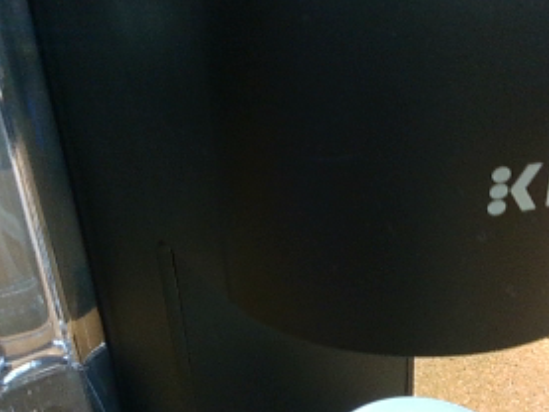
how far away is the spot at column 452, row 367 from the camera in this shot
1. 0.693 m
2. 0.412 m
2
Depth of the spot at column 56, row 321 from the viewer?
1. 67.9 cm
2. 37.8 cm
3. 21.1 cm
3
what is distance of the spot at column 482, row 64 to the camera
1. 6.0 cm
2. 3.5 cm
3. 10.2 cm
3
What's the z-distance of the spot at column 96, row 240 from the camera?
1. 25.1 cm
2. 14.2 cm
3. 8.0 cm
1
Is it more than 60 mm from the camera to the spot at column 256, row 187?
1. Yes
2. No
1
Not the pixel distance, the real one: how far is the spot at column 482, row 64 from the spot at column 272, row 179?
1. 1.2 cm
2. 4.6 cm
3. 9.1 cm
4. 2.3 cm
2
